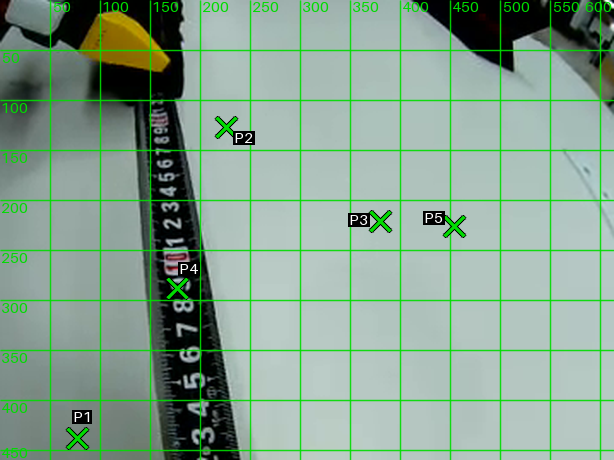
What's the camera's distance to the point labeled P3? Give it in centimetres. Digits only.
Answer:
19.0
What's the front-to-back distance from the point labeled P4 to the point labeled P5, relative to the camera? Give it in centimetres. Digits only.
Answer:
7.9
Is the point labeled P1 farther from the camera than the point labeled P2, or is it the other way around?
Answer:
point labeled P2
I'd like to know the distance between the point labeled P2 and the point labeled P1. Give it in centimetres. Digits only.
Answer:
17.9
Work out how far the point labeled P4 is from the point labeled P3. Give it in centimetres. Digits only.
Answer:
11.1
